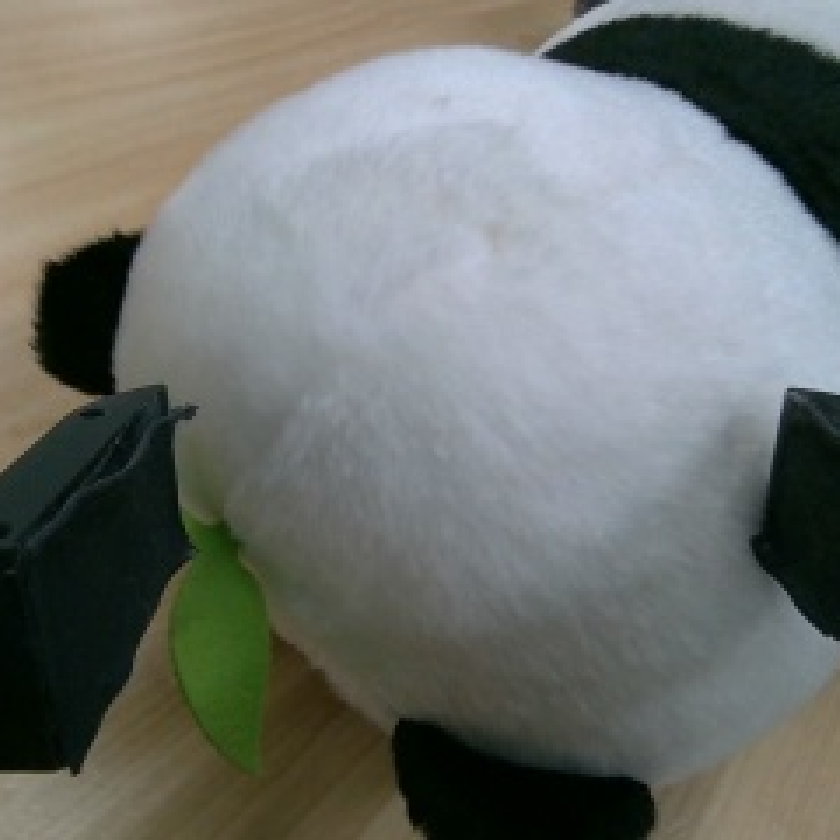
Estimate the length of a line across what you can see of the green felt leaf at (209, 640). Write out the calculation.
Real size ≈ 1.4 cm
Edges: (169, 640), (271, 640)
Size in pixels = 271 - 169 = 102 px
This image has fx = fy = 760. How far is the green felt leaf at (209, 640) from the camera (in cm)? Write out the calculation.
Distance from the camera = focal length × real size / size in pixels = 760 × 1.4 / 102 = 10.4 cm
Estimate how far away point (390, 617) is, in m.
0.108
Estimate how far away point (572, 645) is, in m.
0.104
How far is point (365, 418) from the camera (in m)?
0.106
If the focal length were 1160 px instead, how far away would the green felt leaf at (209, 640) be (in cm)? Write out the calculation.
Distance from the camera = focal length × real size / size in pixels = 1160 × 1.4 / 102 = 15.9 cm
